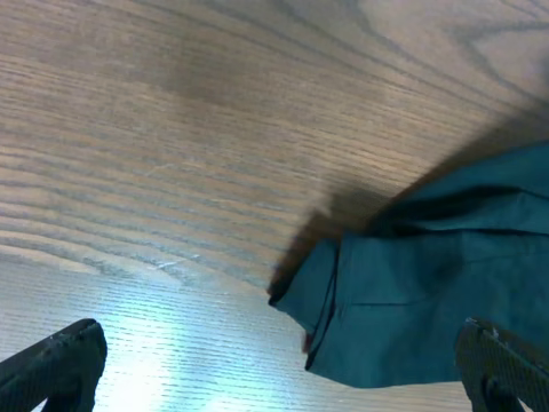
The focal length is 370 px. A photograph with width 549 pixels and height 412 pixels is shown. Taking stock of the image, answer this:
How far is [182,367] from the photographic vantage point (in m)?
0.290

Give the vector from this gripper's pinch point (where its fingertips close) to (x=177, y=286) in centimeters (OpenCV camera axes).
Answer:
(-7.5, 2.8, 19.2)

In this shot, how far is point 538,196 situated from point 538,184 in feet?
0.036

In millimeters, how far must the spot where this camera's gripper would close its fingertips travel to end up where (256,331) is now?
216

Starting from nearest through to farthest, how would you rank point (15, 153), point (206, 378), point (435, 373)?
point (15, 153), point (206, 378), point (435, 373)

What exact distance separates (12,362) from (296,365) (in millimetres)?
269

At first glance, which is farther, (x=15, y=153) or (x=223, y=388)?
(x=223, y=388)

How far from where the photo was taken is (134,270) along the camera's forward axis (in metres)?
0.281

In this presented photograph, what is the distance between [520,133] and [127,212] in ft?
1.161

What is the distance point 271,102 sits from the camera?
0.973 ft

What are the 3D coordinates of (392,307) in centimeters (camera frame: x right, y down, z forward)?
(9.7, 8.3, 30.3)

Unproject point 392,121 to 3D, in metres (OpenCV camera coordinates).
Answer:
(0.102, -0.072, 0.316)

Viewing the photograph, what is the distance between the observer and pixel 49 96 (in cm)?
26.7

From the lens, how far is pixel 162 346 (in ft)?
0.941

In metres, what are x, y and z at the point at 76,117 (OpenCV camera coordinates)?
(-0.144, -0.064, 0.270)

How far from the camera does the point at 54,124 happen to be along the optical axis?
26.8cm

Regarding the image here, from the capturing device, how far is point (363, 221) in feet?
1.032

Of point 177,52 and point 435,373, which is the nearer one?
point 177,52

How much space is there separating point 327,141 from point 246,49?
97 mm

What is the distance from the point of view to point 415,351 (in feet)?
1.018

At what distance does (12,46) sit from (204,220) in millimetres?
181

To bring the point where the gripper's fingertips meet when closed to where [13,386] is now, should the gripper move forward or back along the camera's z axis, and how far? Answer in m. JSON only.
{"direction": "back", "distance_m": 0.031}

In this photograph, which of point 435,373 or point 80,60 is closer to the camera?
point 80,60

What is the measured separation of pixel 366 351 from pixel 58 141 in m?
0.287

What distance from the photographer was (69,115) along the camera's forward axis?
0.269 m

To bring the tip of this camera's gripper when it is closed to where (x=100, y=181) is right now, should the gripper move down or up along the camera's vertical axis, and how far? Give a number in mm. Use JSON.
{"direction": "up", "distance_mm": 52}

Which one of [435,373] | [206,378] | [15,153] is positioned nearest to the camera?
[15,153]
